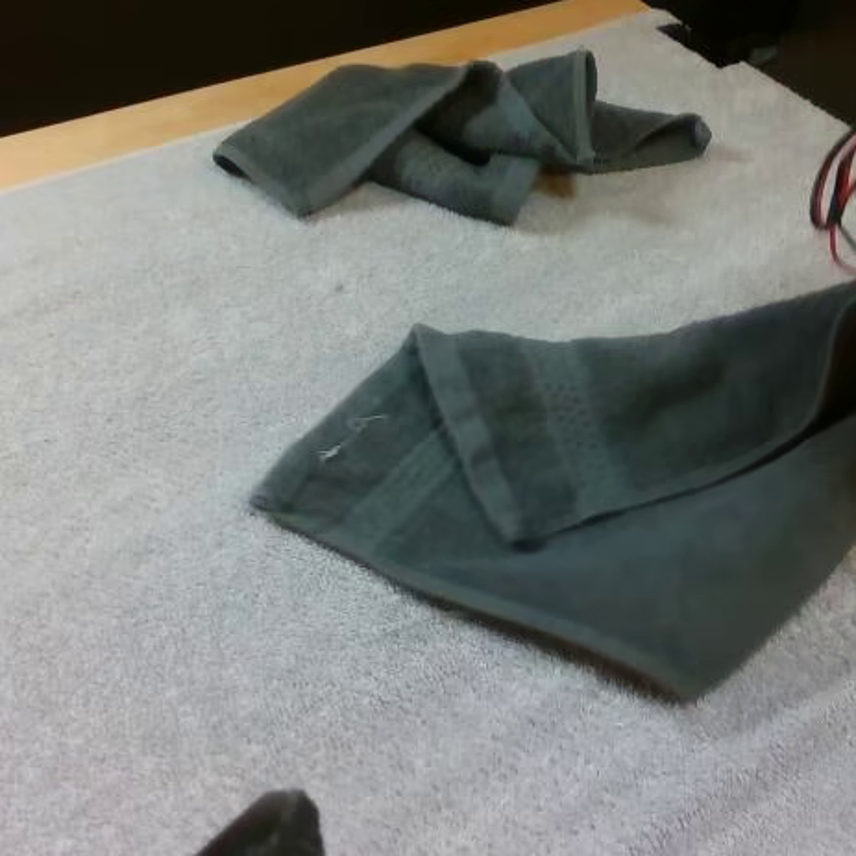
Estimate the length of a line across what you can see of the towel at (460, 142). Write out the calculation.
Real size ≈ 28.6 cm
Endpoints: (215, 158), (707, 126)
Size in pixels = √((707 − 215)² + (158 − 126)²) = 493 px
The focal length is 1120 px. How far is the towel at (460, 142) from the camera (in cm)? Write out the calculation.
Depth = focal length × real size ÷ size in pixels = 1120 × 28.6 ÷ 493 = 65.0 cm
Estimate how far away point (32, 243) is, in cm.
56.1
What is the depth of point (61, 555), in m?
0.44
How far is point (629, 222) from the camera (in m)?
0.65
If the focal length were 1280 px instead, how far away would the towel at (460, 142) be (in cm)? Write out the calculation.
Depth = focal length × real size ÷ size in pixels = 1280 × 28.6 ÷ 493 = 74.3 cm
